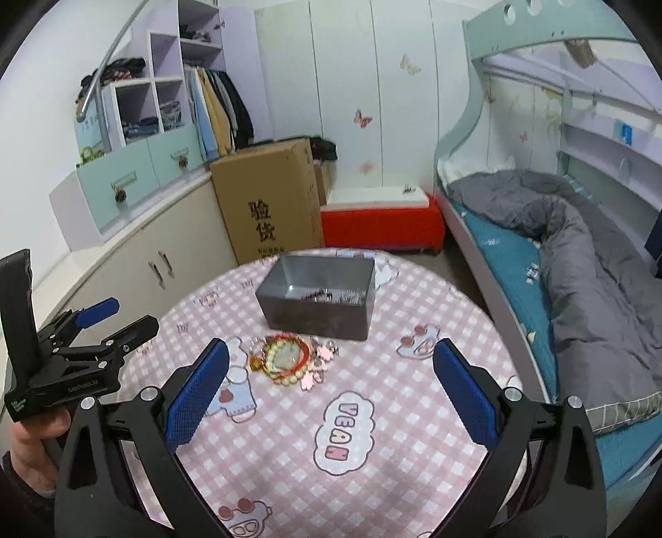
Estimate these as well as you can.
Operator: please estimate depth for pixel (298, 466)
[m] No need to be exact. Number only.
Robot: 0.19
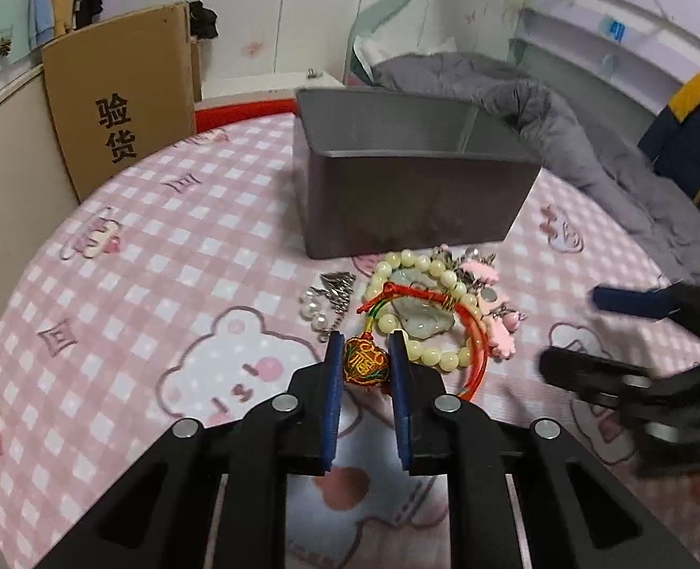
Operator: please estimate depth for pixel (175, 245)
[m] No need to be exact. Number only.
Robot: 0.18
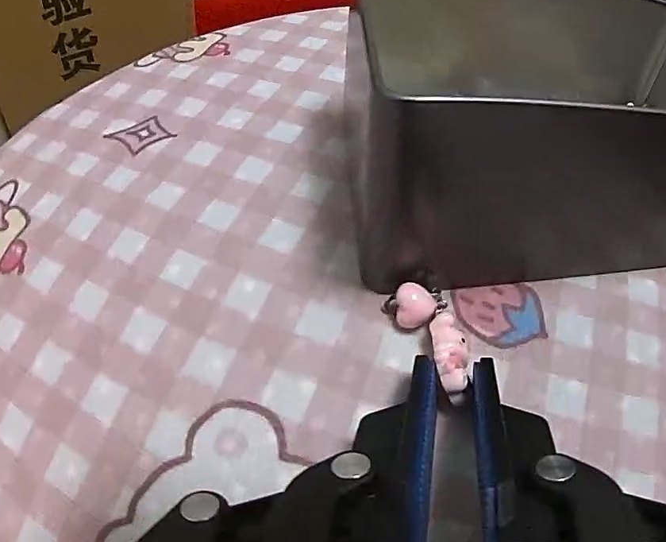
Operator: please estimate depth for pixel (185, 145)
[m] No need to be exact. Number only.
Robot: 0.19
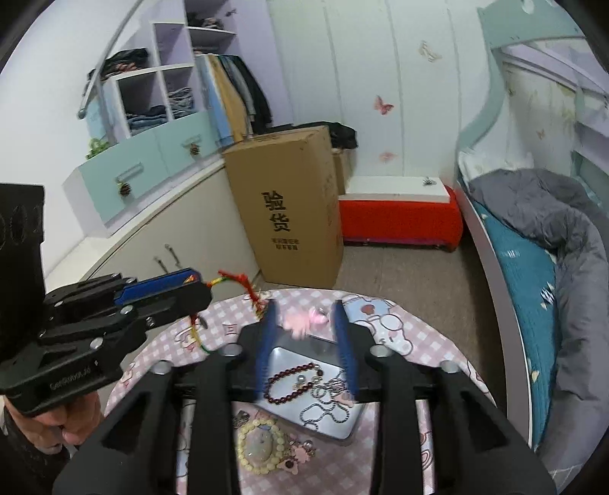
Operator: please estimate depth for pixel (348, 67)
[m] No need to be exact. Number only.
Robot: 1.12
